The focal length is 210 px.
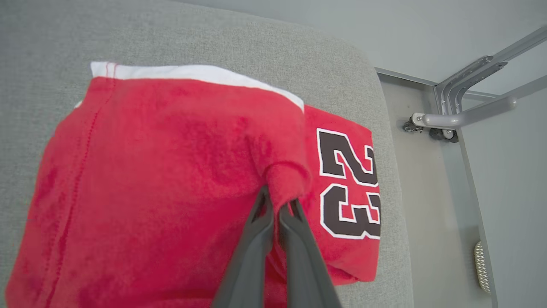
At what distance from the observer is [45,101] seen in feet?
0.525

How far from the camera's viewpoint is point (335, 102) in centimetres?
23.0

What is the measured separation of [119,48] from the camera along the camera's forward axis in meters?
0.184

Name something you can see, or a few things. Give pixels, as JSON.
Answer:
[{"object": "garment", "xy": [162, 171]}, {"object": "wheeled metal frame leg", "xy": [453, 115]}]
